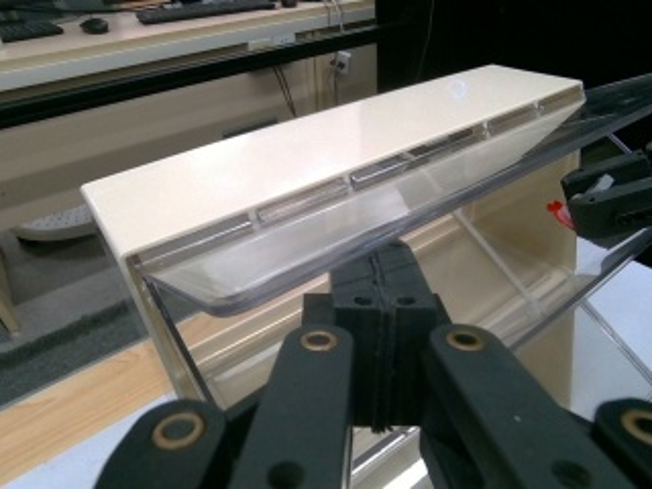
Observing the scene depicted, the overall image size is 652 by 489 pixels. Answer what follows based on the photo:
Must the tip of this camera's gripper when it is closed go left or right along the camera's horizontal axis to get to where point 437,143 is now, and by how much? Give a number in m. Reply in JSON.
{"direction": "right", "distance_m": 0.044}

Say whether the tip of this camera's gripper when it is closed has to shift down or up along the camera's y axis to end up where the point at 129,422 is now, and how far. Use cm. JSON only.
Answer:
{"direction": "down", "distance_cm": 14.4}

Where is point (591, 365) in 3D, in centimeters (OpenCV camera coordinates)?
(19.4, 8.9, 32.5)

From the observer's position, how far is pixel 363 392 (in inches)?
3.28

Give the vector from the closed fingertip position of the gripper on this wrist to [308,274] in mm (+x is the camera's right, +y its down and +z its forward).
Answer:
(-11, -1, -20)

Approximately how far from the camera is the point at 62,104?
0.85m

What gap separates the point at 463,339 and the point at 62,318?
1.56 metres

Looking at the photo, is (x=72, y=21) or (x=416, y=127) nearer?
(x=416, y=127)

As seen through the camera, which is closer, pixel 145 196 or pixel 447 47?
pixel 145 196

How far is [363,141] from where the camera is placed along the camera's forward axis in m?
0.20

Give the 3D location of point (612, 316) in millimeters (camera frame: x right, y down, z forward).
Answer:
(287, 73, 445)

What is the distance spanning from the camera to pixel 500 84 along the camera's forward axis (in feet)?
0.86

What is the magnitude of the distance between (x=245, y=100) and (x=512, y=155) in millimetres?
1417

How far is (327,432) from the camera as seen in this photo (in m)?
0.05

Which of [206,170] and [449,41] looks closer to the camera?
[206,170]

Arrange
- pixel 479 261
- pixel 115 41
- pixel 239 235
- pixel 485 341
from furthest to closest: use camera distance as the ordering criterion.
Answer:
1. pixel 115 41
2. pixel 479 261
3. pixel 239 235
4. pixel 485 341

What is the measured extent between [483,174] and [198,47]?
127.7cm

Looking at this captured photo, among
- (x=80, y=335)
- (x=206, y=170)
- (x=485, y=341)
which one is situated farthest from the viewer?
(x=80, y=335)

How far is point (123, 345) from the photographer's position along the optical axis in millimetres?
1271

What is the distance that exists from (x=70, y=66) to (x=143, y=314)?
1.20 metres

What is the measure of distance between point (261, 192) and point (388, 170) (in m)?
0.06

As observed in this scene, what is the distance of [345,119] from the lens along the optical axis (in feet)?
0.74

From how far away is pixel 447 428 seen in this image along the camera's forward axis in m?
0.07

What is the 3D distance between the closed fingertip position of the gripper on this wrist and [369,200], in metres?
0.05

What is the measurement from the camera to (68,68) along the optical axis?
3.567 feet

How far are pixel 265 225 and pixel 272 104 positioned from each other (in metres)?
1.47

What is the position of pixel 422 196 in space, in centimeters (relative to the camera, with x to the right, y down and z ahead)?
(3.0, -1.5, 13.8)
